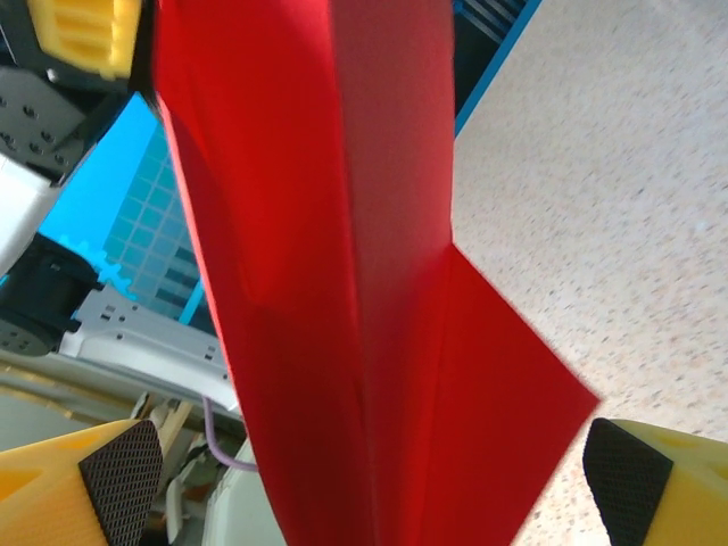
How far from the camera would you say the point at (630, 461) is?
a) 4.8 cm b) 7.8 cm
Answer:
b
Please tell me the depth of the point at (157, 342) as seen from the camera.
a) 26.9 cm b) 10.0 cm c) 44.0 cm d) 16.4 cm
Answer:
c
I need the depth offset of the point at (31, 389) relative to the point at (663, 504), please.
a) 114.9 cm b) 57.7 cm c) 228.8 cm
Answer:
c
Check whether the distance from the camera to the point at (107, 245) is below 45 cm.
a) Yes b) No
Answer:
b
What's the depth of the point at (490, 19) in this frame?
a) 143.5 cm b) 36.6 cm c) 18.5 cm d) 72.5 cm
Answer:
d
